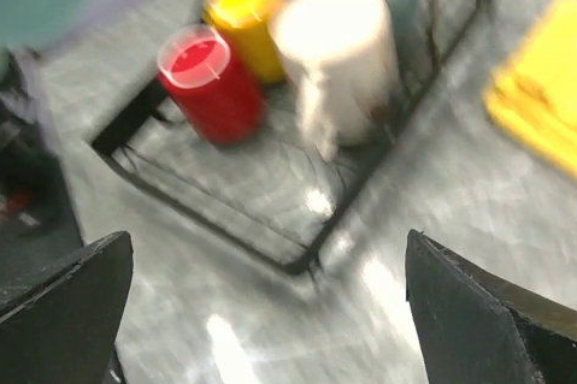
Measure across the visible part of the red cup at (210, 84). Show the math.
Actual span ≈ 7.6 cm
Edge pixels: (181, 107), (241, 62)
Apparent span = sqrt((241 - 181)^2 + (107 - 62)^2) = 75 px
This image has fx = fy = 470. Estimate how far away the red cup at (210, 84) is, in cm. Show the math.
Distance from the camera = focal length * actual span / apparent span = 470 * 7.6 / 75 = 47.6 cm
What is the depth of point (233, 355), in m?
0.419
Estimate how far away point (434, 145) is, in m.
0.478
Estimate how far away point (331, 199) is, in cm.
47.6
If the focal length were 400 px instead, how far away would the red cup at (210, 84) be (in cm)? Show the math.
Distance from the camera = focal length * actual span / apparent span = 400 * 7.6 / 75 = 40.5 cm
